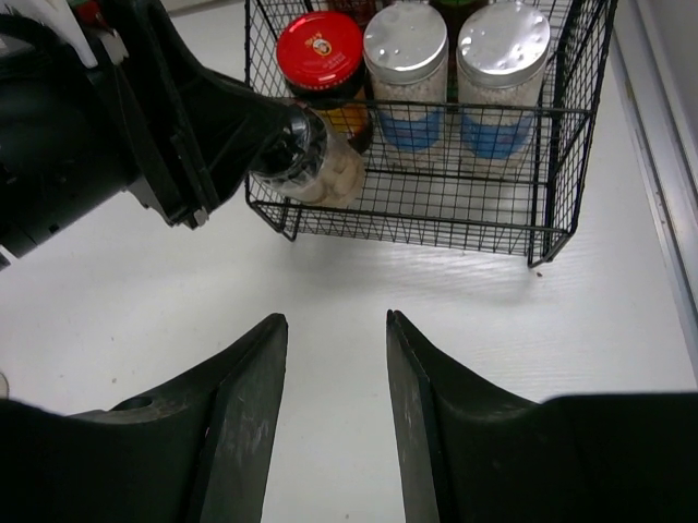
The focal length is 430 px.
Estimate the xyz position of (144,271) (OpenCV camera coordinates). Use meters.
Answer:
(-0.238, 0.008, 0.495)

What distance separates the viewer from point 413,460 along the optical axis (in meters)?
0.079

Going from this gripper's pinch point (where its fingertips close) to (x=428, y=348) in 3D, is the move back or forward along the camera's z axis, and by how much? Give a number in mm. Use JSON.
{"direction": "back", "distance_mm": 42}

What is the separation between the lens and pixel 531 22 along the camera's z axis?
0.887 feet

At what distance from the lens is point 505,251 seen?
421 millimetres

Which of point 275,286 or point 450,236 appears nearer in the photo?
point 450,236

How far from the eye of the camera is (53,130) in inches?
5.93

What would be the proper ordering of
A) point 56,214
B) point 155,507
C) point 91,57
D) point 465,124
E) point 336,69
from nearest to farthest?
1. point 155,507
2. point 91,57
3. point 56,214
4. point 336,69
5. point 465,124

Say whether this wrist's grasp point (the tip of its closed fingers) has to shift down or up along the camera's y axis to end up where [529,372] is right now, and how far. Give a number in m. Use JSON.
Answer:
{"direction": "down", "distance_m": 0.078}

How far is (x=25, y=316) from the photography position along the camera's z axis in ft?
1.679

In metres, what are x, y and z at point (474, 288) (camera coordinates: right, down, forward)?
(0.120, 0.023, 0.418)

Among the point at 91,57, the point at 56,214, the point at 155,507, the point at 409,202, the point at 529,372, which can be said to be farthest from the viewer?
the point at 409,202

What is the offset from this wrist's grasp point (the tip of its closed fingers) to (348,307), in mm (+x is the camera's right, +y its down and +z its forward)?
(2, 24, 288)

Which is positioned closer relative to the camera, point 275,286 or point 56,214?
point 56,214

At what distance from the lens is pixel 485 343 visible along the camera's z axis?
0.402 meters

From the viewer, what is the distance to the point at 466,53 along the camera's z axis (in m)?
0.276

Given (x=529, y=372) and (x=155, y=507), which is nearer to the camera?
(x=155, y=507)

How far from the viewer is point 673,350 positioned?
37.1 cm

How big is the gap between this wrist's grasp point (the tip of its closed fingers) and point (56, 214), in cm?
11.2

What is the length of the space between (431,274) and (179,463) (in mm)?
387

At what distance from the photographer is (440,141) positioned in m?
0.377

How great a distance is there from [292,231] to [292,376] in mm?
153

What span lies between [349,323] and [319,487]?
155mm

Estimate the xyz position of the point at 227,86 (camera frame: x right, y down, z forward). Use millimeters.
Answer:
(-56, -81, 196)

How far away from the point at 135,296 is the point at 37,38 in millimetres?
383

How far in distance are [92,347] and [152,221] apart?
0.157m

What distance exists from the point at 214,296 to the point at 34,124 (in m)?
0.335
